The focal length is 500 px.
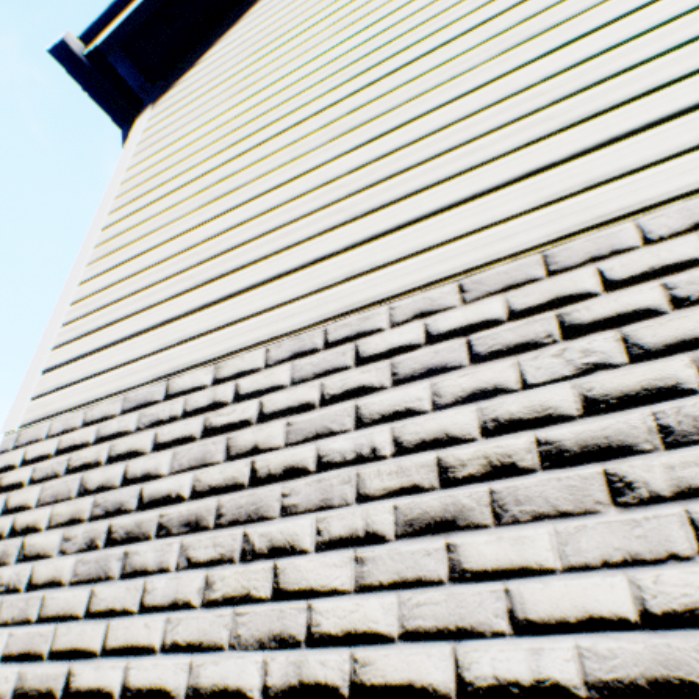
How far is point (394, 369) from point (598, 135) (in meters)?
1.04

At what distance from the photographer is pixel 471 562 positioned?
1142mm

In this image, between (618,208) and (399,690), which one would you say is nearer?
(399,690)

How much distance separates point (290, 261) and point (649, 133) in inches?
53.1

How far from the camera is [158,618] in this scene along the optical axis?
147 centimetres

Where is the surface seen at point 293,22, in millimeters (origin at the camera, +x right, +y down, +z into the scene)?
(-408, -2342, 3805)

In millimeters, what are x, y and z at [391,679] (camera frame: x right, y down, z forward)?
(95, 749, 1080)

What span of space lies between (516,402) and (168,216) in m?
2.49

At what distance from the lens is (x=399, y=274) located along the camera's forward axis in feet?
5.92

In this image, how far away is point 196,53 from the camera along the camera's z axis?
4627mm

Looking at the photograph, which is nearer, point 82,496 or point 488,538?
point 488,538

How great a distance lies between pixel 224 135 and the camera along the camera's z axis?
3299 millimetres

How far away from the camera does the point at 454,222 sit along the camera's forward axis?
1815 mm

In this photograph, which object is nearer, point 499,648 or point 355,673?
point 499,648

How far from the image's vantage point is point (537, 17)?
2277 mm

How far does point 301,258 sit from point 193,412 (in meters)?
0.77

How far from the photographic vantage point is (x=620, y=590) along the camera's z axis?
0.98 m

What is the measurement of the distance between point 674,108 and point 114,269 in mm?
2791

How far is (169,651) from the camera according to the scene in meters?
1.39

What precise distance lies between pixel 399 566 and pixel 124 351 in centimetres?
181

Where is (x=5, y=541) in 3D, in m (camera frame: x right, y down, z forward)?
(-1.46, 0.82, 2.07)

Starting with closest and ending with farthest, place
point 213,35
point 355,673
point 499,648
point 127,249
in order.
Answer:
point 499,648 < point 355,673 < point 127,249 < point 213,35

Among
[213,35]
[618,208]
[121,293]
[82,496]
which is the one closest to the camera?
[618,208]
